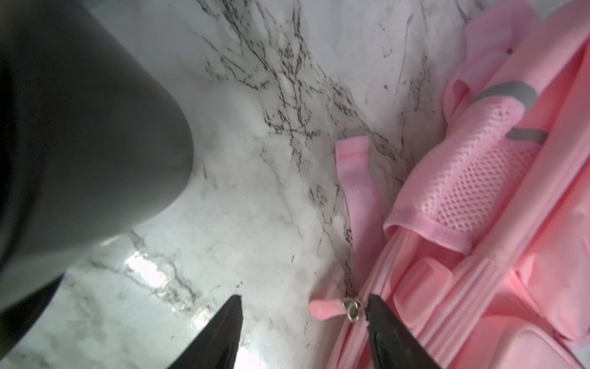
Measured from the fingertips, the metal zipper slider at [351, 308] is 5.0 cm away.
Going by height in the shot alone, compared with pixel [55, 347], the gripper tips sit higher.
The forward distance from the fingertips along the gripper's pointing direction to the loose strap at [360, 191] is 7.0 cm.
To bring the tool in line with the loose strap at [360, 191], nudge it right.
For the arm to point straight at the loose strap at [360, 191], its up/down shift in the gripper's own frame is 1.7 cm up.
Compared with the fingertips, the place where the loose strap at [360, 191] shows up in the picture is higher.
